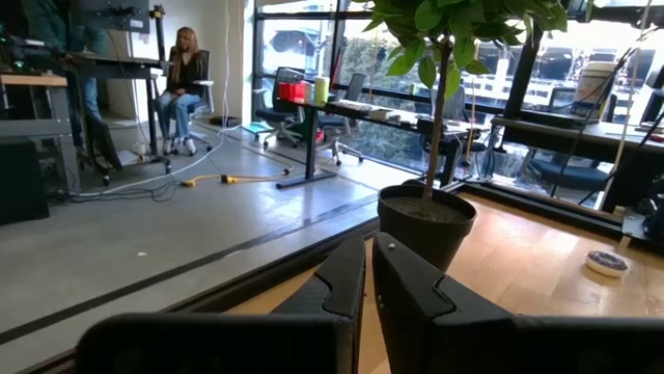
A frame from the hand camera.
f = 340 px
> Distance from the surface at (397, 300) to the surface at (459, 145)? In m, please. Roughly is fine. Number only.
1.78
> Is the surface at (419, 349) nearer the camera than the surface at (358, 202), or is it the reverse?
surface at (419, 349)
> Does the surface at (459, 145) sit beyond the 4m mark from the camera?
No
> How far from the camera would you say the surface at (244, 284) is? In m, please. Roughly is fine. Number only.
0.34
